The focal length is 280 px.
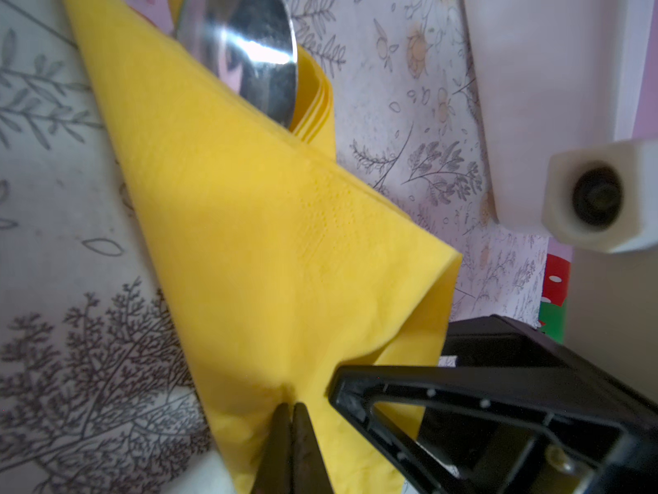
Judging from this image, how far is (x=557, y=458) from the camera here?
90 millimetres

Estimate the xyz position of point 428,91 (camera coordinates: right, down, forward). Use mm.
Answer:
(52, -78, 161)

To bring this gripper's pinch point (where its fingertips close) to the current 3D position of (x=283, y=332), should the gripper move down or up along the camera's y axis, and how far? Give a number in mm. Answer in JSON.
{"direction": "up", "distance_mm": 29}

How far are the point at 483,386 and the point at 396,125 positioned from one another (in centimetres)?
11.0

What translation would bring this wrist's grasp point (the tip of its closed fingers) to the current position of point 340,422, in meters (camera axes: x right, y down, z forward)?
(0.018, 0.011, 0.019)

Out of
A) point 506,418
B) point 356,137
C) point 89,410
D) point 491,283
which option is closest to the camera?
point 89,410

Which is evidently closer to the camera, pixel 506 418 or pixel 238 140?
pixel 238 140

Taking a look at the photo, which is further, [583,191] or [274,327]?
[583,191]

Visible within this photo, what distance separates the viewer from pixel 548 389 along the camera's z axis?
3.69 inches

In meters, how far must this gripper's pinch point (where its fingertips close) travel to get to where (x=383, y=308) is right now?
0.049

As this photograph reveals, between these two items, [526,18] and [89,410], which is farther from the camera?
[526,18]

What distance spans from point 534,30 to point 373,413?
0.626 ft

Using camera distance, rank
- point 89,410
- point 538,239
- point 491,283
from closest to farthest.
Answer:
point 89,410
point 491,283
point 538,239

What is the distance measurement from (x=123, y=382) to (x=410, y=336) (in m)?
0.103

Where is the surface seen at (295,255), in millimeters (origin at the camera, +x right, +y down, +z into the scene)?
(-11, 3, 85)

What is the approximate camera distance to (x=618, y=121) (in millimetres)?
165

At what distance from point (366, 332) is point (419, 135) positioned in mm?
106

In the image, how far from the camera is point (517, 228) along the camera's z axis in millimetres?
254

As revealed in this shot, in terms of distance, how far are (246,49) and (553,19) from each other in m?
0.161

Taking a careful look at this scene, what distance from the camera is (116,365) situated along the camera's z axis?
0.209 ft

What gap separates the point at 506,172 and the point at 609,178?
0.134 m

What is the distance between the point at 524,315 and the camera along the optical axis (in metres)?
0.410

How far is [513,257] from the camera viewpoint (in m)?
0.327

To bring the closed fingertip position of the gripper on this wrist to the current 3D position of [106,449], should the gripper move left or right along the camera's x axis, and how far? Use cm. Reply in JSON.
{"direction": "left", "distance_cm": 4.5}

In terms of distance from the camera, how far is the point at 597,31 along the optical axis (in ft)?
0.485

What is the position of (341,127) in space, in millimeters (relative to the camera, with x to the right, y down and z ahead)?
(4, -45, 115)

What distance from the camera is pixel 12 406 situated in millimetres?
50
